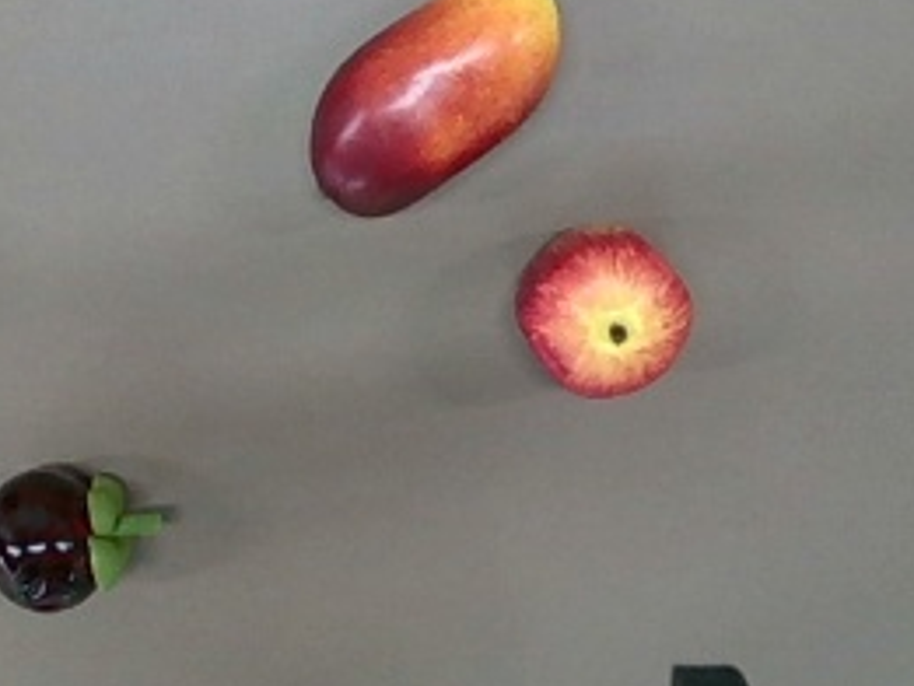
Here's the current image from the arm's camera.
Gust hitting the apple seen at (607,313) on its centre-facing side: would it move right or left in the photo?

right

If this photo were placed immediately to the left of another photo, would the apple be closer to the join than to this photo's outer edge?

yes

